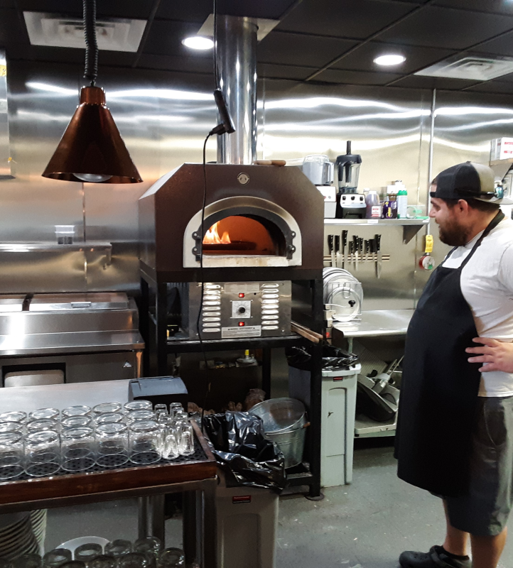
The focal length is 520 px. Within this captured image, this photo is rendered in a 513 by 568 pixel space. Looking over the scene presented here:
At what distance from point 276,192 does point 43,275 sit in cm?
188

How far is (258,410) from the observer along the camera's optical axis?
302 centimetres

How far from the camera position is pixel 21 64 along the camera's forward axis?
341 centimetres

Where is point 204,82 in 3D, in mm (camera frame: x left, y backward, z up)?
(375, -3756, 1470)

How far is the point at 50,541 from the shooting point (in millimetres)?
2441

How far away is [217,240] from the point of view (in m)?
3.14

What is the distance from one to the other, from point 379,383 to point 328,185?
4.87 feet

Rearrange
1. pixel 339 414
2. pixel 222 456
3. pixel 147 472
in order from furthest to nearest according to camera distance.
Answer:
1. pixel 339 414
2. pixel 222 456
3. pixel 147 472

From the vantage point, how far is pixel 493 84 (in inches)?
160

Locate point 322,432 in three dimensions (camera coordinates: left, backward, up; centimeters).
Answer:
(-39, -302, -87)

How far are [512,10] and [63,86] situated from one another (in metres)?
2.74

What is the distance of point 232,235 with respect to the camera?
3207mm

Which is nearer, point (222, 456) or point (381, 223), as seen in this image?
point (222, 456)

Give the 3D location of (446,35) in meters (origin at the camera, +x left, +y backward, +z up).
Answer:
(-1.08, -2.94, 1.42)

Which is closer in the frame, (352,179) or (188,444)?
(188,444)

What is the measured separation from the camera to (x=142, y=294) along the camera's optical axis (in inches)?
144

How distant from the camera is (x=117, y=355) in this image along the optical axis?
2996 mm

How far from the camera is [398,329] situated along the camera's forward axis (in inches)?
134

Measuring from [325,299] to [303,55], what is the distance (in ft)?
5.26

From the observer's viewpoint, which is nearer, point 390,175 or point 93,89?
point 93,89

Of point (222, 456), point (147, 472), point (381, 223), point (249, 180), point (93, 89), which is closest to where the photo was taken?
point (147, 472)

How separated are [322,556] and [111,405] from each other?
4.66ft

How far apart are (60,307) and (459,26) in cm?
280
